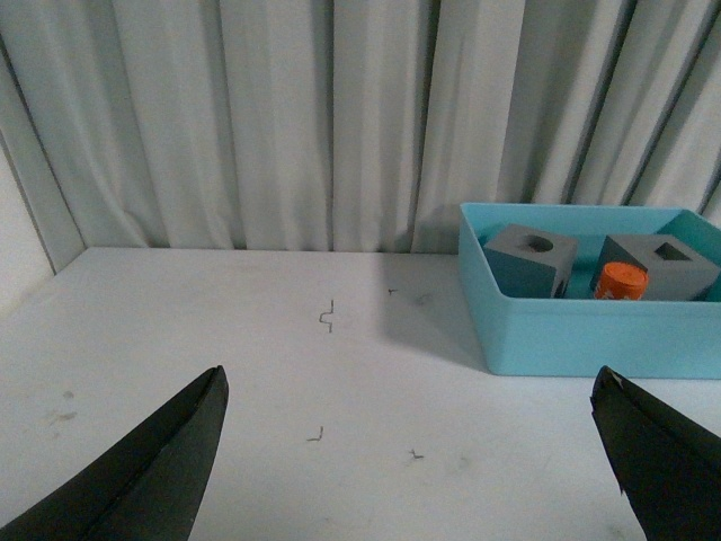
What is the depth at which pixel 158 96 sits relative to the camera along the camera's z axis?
0.55 metres

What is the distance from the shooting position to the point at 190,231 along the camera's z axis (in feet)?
2.20

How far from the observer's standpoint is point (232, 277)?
630 millimetres

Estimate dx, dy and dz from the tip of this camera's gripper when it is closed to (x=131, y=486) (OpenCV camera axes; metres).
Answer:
(-0.043, 0.009, -0.036)

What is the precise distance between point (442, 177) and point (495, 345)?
261mm

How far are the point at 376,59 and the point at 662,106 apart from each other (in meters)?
0.37

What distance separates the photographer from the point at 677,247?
548 mm

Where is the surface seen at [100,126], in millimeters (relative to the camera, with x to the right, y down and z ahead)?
(-340, -197, 583)

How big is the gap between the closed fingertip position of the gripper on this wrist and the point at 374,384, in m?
0.37

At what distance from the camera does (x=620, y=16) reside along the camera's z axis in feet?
1.73

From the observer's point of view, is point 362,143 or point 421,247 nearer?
point 362,143

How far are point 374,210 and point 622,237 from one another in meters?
0.33

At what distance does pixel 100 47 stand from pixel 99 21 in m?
0.03

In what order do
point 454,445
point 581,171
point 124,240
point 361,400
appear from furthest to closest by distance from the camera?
1. point 124,240
2. point 581,171
3. point 361,400
4. point 454,445

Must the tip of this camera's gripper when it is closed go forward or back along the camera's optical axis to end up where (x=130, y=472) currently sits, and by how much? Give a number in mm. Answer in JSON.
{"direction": "back", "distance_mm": 34}

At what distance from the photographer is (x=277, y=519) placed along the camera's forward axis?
0.34m

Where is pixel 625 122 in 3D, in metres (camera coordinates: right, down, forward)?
(0.343, -0.201, 0.577)

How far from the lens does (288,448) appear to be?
395 mm

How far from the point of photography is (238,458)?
0.39 m

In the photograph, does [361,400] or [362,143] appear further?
[362,143]

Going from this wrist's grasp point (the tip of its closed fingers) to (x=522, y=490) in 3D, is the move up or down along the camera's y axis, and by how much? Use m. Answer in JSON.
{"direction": "down", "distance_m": 0.151}

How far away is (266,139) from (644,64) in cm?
47.5

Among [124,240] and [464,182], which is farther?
[124,240]

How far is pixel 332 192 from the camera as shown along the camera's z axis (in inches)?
25.24

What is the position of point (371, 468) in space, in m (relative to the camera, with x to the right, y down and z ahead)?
(0.009, 0.161, 0.378)

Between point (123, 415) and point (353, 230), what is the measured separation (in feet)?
1.27

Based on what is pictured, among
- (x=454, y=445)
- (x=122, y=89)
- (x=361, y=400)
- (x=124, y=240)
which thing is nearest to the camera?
(x=454, y=445)
